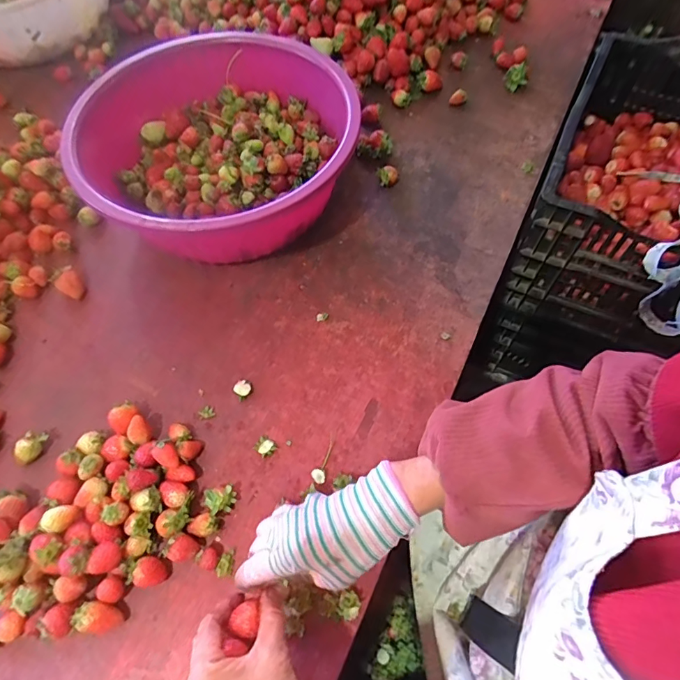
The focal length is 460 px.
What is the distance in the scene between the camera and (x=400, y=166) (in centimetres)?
65.0

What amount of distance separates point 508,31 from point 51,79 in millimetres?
772

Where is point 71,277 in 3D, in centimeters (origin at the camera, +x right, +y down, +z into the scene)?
(-32.1, -7.5, 54.7)

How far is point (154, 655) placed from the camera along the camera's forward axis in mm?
386

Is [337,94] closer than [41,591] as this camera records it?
No

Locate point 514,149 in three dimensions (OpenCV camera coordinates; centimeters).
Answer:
(25.1, -27.5, 65.7)

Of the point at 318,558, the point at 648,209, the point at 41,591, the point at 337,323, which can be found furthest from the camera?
the point at 648,209

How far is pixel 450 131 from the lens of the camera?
679mm

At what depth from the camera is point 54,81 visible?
2.427 ft

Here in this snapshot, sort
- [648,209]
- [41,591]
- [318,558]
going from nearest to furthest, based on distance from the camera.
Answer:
1. [318,558]
2. [41,591]
3. [648,209]

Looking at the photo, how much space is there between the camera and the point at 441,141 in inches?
26.22

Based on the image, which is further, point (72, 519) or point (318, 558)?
point (72, 519)

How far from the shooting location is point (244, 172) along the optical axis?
1.848ft

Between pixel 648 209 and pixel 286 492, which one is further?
pixel 648 209

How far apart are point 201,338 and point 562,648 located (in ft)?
1.415

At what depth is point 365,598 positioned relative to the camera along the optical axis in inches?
15.74

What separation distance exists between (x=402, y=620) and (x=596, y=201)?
64.7 centimetres

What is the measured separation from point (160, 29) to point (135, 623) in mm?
883

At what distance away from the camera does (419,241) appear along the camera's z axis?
1.915 feet

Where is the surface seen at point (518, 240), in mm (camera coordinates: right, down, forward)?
(246, -138, 630)

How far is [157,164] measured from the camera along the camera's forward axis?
60.6 cm

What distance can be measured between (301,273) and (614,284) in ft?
1.363

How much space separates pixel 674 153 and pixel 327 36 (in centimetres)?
54.7
